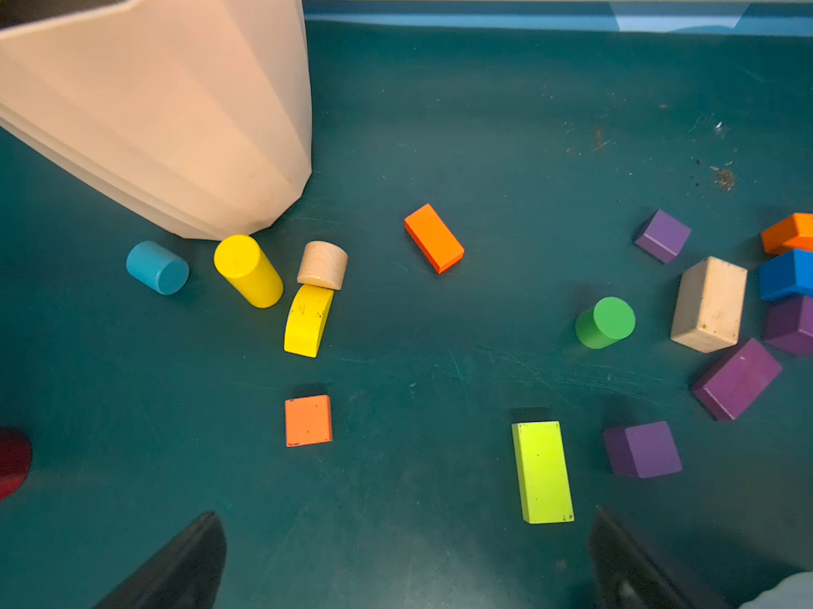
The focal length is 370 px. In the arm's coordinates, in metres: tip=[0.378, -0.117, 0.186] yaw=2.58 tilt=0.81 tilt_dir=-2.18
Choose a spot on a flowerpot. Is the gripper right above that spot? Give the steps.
Flowerpot: pixel (154, 90)
Spot straight below the gripper: (395, 472)
Offset right in the image ≈ -0.107 m
Offset up in the image ≈ 0.153 m
Image right, in the arm's axes = (cos(yaw), sin(yaw)) = (cos(2.58), sin(2.58)) = (-0.846, 0.533)
Image up, in the arm's axes = (-sin(yaw), cos(yaw)) = (-0.533, -0.846)
Move = offset right × image right + offset up × image up = -0.107 × (-0.846, 0.533) + 0.153 × (-0.533, -0.846) = (0.009, -0.186) m
Target = tip + move = (0.378, -0.117) + (0.009, -0.186) = (0.387, -0.303) m
Distance to move = √(0.009² + (-0.186)²) = 0.186 m
Lined up (within 0.02 m)? 0.186 ≥ 0.02, so no
